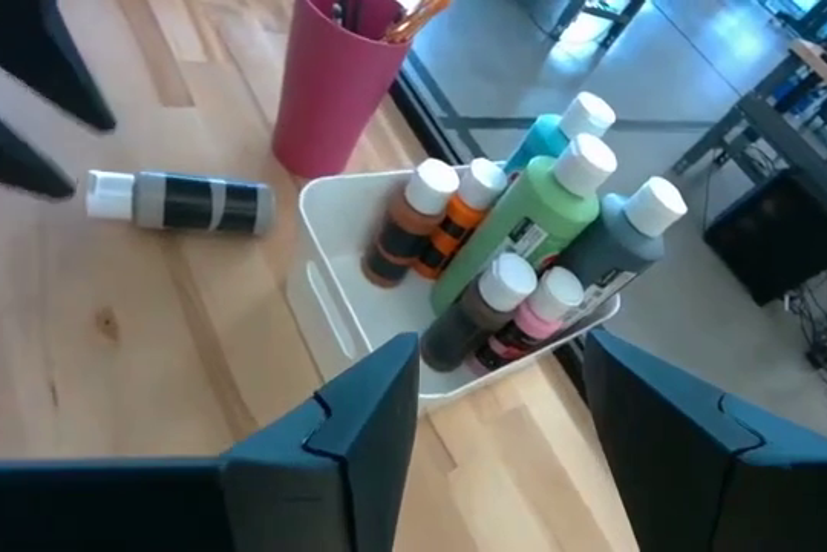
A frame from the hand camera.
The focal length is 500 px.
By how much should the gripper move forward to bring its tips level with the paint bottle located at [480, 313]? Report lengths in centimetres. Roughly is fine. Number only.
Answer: 17
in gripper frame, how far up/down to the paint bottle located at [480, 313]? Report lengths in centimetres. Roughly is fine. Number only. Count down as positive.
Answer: 7
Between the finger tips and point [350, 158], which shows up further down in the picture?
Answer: The finger tips
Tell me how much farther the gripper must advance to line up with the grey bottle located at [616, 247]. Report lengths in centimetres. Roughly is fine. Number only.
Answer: 18
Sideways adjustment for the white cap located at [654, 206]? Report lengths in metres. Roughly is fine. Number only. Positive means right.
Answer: 0.09
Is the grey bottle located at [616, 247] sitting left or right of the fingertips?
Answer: right
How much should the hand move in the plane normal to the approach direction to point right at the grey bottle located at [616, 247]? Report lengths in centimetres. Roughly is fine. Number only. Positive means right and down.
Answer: 7, 3
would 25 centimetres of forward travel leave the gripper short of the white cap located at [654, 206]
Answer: No
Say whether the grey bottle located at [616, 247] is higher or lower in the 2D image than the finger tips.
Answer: Higher
